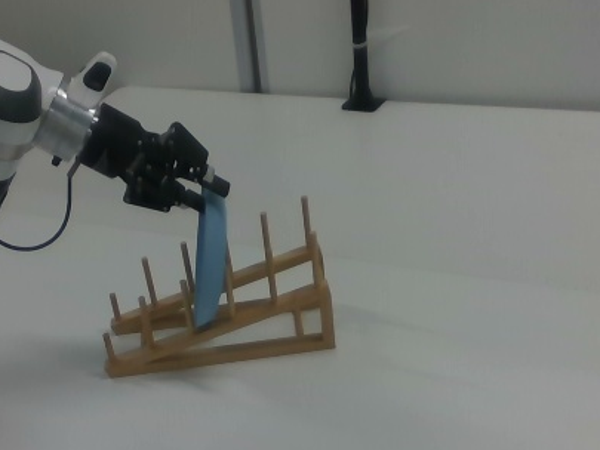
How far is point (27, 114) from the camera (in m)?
0.903
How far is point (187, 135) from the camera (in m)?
1.028
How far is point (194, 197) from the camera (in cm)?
110.1
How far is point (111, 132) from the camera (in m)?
1.009
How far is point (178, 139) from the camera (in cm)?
101.2
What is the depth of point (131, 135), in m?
1.018
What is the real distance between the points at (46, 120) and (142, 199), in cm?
16.6
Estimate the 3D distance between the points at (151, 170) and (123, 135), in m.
0.055
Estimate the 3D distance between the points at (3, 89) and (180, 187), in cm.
27.6
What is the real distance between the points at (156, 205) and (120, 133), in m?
0.119
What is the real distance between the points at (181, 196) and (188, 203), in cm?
1.3
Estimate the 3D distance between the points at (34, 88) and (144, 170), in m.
0.177
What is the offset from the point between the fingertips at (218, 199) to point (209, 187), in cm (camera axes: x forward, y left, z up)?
-3.1, 1.0, 1.1
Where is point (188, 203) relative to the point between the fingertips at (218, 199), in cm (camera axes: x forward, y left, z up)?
-0.1, 3.6, -0.5
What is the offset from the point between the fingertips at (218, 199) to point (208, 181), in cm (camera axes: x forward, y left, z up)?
-3.2, 1.2, 1.8
